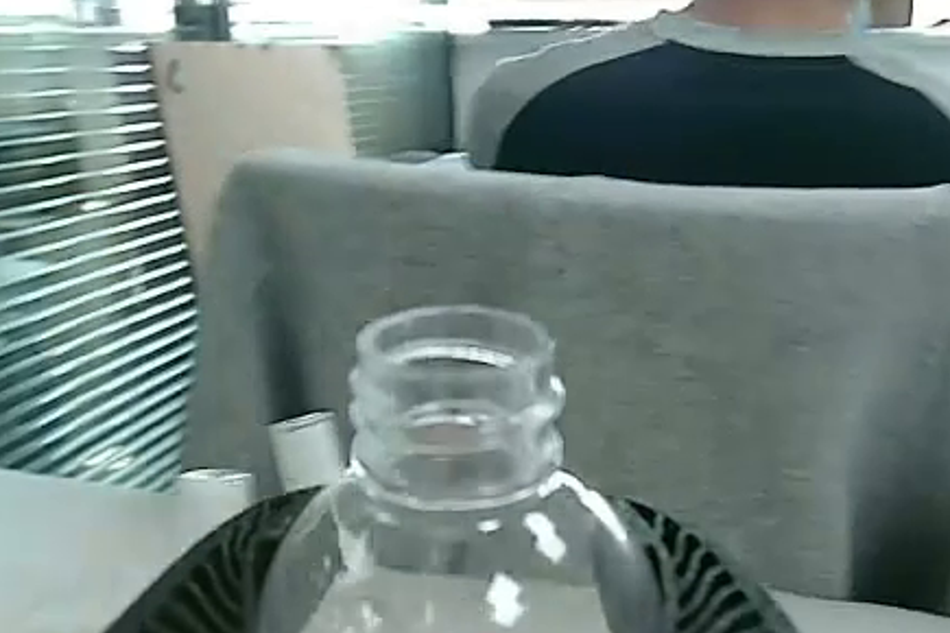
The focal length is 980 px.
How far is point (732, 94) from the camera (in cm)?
52.8
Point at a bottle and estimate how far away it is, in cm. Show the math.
Position in the image: (457, 616)
Edges: (263, 593), (656, 593)
Span in the image = 656 - 263 = 393 px
Real span ≈ 4.2 cm
Depth = focal length · real span / span in the image = 980 · 4.2 / 393 = 10.5 cm
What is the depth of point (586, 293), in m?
0.43
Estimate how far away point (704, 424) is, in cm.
43.7
